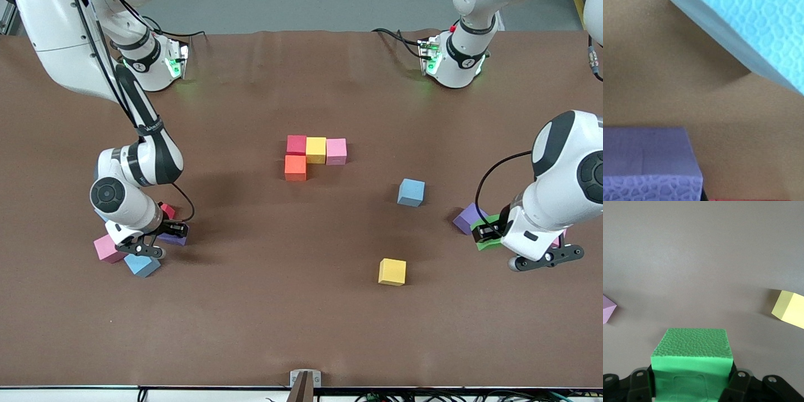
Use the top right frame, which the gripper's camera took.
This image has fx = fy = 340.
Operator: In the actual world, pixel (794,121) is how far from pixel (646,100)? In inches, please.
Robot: 3.2 in
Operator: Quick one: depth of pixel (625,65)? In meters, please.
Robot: 0.168 m
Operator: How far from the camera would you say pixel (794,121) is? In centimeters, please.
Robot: 19.2 cm
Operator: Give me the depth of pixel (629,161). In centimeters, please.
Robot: 13.6 cm
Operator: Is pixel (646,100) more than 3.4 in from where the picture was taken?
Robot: yes
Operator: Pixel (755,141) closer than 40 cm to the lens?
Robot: yes
